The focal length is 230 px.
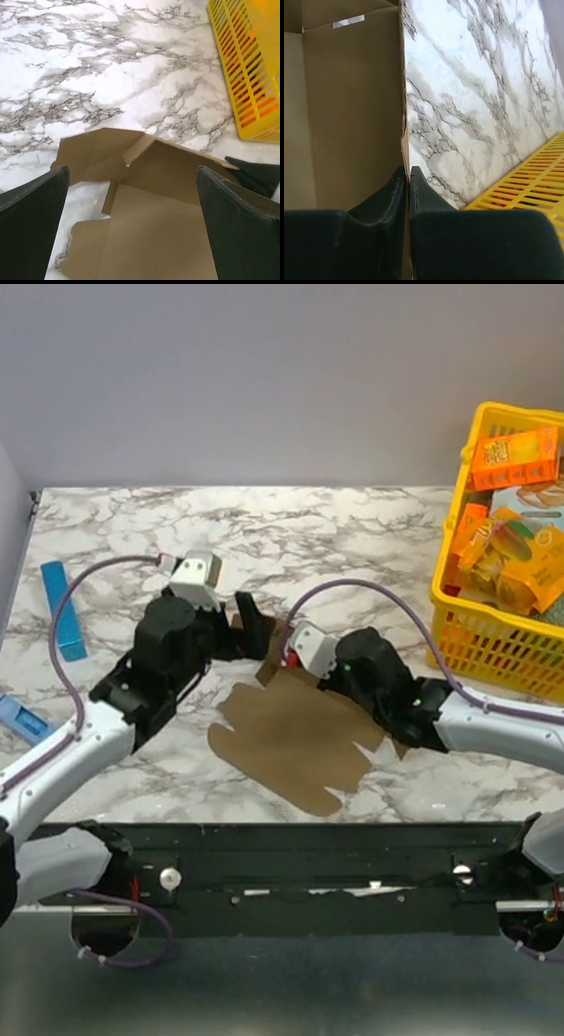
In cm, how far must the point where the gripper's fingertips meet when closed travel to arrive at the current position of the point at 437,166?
14.7

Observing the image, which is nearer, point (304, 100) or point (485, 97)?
point (304, 100)

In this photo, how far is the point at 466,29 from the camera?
0.318 meters

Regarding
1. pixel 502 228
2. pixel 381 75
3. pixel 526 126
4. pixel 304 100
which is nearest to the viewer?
pixel 502 228

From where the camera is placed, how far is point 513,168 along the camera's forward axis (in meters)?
0.403

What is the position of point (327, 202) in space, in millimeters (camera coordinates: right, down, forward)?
(-82, 54, 193)

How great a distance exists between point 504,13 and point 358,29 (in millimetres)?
303

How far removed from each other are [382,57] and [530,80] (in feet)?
1.176

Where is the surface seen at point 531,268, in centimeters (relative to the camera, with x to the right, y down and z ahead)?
(1.4, 1.7, 3.0)

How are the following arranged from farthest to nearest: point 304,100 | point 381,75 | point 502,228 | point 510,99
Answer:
1. point 510,99
2. point 304,100
3. point 381,75
4. point 502,228

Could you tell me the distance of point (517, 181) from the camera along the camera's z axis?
13.20 inches

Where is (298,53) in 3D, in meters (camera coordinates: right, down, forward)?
(-0.102, -0.070, 0.181)

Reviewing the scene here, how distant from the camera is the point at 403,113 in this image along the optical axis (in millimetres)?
148

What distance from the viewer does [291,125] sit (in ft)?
0.586

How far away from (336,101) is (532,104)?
380 mm

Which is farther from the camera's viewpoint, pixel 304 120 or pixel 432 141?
pixel 432 141

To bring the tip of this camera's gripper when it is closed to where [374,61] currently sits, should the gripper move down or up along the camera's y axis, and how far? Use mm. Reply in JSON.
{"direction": "up", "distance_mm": 76}

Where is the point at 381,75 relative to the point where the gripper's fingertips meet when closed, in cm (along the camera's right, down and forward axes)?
(-2.0, -6.5, 1.2)

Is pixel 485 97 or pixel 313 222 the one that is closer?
pixel 313 222

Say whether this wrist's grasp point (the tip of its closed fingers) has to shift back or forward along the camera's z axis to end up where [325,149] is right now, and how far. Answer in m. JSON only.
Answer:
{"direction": "forward", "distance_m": 0.038}

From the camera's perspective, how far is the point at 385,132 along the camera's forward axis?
0.164 metres

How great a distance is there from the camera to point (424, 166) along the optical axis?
0.279 metres

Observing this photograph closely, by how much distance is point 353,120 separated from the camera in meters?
0.175

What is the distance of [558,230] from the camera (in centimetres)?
21.6

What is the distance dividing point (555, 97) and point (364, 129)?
473 mm

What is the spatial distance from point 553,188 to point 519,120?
153mm

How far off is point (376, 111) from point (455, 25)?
0.677 feet
